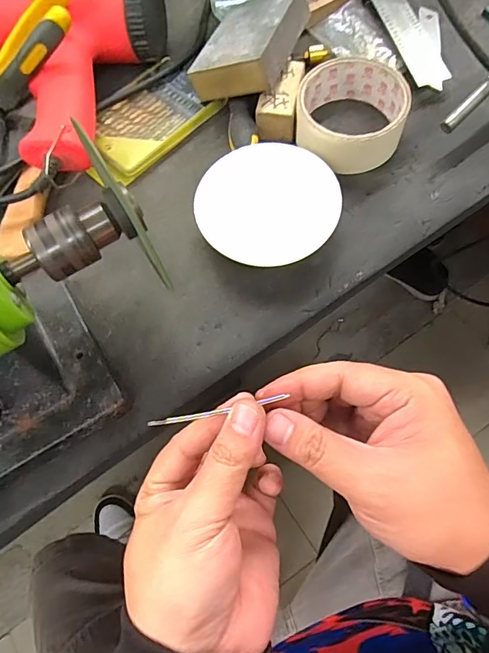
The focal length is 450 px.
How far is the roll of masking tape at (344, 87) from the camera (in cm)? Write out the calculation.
Edge pixels: (353, 57), (353, 175)
True size ≈ 9.4 cm
Size in the image = 175 - 57 = 118 px
Distance = focal length · true size / size in the image = 450 · 9.4 / 118 = 35.8 cm
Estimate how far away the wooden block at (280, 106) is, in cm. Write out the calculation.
Edge pixels: (291, 60), (277, 141)
True size ≈ 6.8 cm
Size in the image = √((291 - 277)² + (141 - 60)²) = 82 px
Distance = focal length · true size / size in the image = 450 · 6.8 / 82 = 37.3 cm
